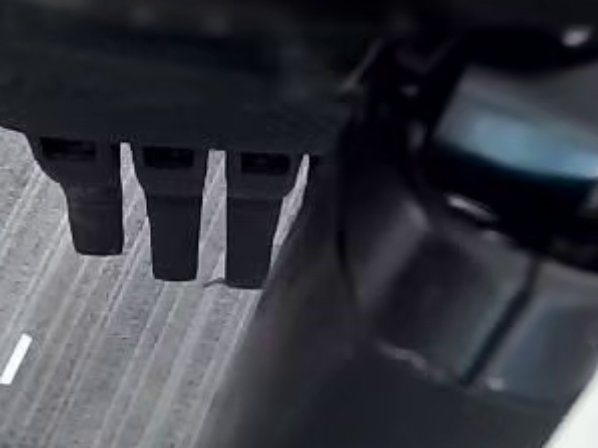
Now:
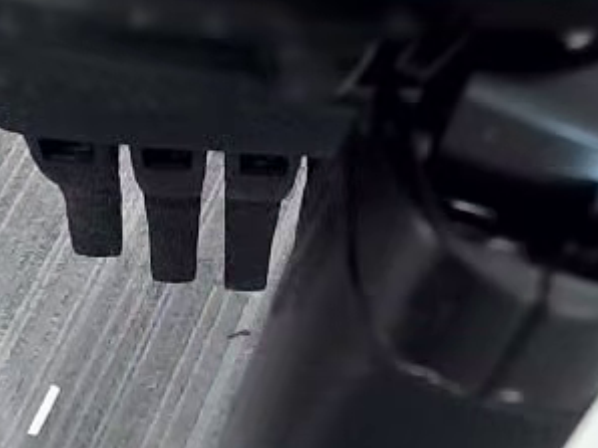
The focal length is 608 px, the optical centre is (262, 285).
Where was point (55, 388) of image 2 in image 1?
[26, 338]
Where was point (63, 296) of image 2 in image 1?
[32, 244]
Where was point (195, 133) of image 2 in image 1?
on the gripper
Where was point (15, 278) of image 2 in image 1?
out of view
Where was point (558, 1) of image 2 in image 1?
on the gripper
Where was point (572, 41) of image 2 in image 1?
on the gripper
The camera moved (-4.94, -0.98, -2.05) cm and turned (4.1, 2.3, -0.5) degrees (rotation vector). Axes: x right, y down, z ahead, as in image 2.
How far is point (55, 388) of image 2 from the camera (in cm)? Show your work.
Same point in image 1: (26, 338)
Lens distortion: small
Corrected for the turn = (26, 338) rotated by (-4.1, -2.3, 0.5) degrees = (-5, 381)
Parallax in x = -5 - 55 = -60 px
Pixels from centre = -5 - 262 = -267 px
Depth = (focal length * move right - pixels from centre * move ahead) / parallax = (608 * (-4.94) - (-267) * (-2.05)) / (-60) = (-3003.52 - 547.35) / (-60) = -3550.87 / (-60) = 59.2 cm
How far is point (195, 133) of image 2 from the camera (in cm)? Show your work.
Same point in image 1: it moves with the camera, so can't triangulate
Depth ~ 8.0 cm
